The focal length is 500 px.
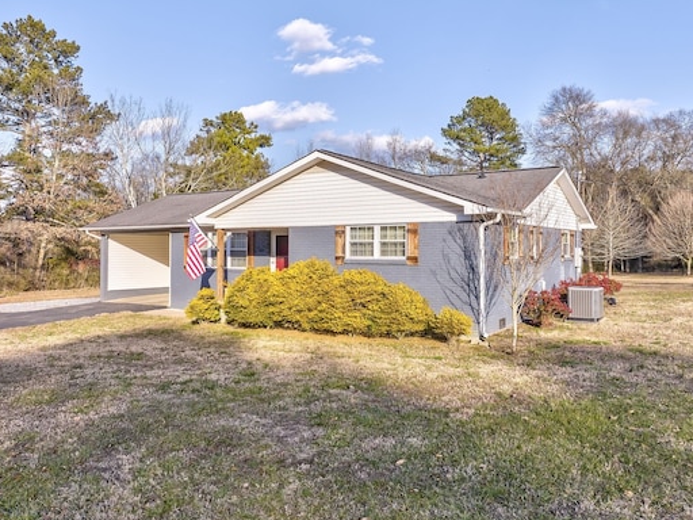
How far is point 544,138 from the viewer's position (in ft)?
117

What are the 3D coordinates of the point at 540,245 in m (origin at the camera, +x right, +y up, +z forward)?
(5.21, 0.38, 13.16)

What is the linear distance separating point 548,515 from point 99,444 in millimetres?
4115

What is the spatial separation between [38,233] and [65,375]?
57.5 ft

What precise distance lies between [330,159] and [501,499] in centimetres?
957

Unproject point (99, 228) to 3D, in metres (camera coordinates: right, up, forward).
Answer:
(-8.62, 1.13, 17.98)

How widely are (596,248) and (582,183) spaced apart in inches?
324

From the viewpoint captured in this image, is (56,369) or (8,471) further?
(56,369)

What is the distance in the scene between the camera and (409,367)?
26.6 ft

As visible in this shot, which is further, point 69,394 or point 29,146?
point 29,146

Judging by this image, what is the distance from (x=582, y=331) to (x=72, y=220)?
22.3 m

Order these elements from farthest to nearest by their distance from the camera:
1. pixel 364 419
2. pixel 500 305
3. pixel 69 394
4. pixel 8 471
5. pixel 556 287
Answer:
1. pixel 556 287
2. pixel 500 305
3. pixel 69 394
4. pixel 364 419
5. pixel 8 471

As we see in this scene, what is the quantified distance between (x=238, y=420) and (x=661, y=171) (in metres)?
38.9

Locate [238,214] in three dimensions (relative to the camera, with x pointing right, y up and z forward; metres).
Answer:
(-3.04, 1.30, 14.37)

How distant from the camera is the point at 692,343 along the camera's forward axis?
9752 mm

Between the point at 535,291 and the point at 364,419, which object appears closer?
the point at 364,419

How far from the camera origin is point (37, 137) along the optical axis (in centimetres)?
2363

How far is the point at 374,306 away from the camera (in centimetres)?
1045

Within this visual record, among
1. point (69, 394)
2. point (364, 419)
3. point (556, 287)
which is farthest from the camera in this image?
point (556, 287)

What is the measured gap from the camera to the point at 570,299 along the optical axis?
12.6 m

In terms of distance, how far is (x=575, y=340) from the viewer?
10.2 m

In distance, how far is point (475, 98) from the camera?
3376 cm

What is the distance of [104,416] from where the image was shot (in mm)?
5887
